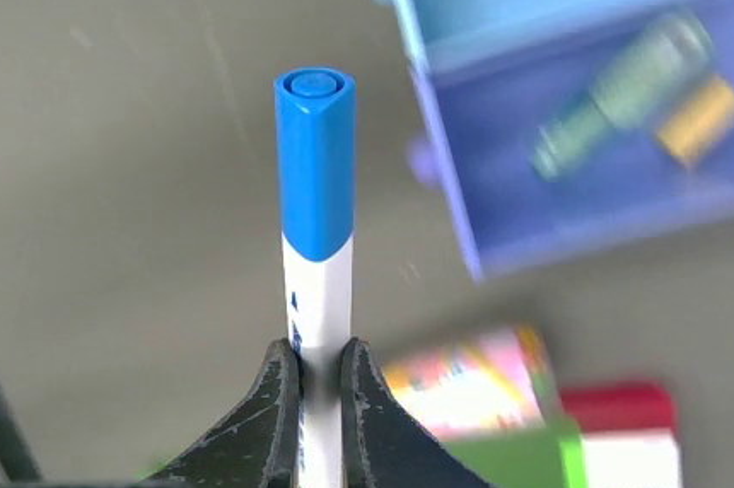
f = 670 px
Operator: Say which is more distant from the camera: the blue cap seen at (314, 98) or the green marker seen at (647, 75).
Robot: The green marker.
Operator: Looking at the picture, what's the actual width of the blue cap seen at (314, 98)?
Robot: About 1.2 cm.
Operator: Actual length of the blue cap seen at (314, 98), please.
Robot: About 3.2 cm.
